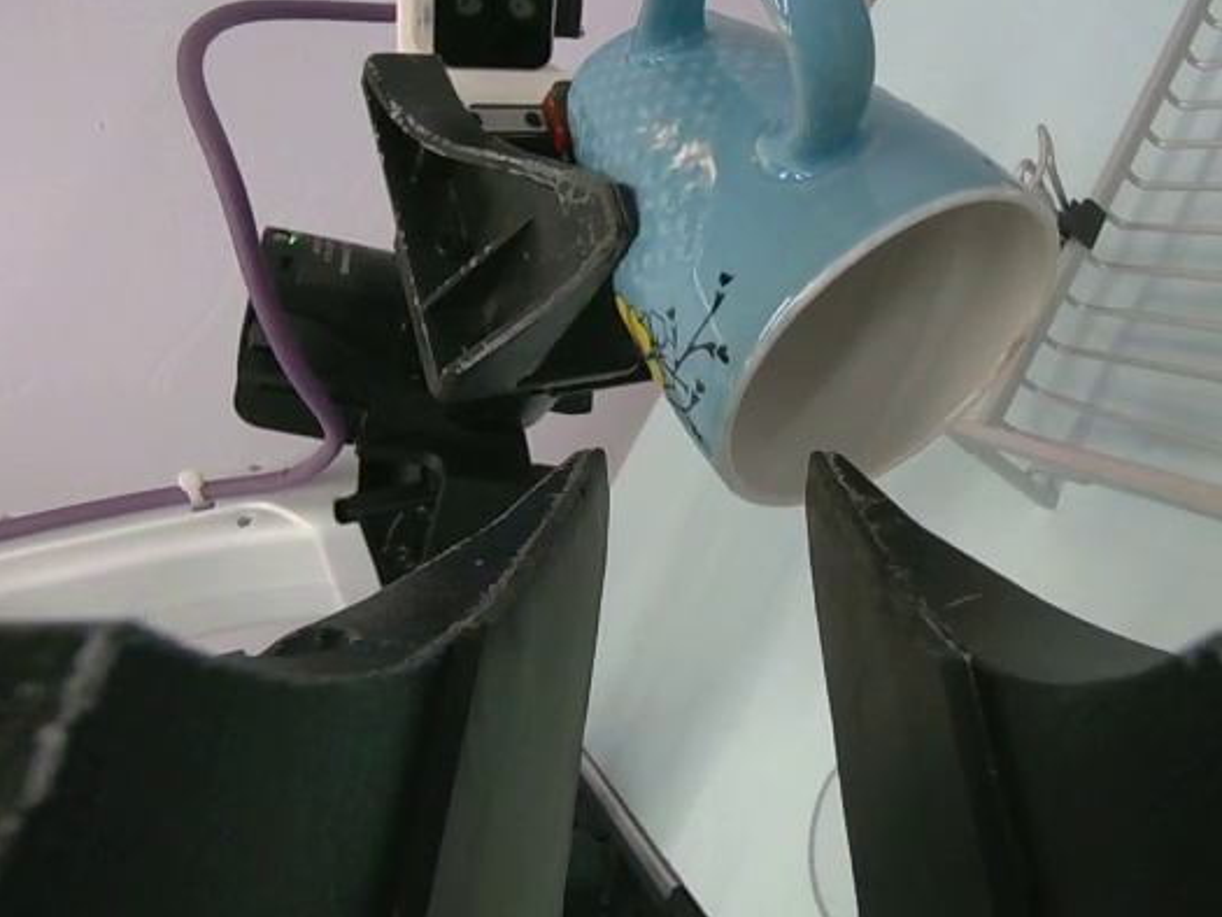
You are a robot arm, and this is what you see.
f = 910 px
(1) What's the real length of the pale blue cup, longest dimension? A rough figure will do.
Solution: 113 mm
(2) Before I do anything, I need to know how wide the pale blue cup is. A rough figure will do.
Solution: 71 mm
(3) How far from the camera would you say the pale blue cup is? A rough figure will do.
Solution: 153 mm
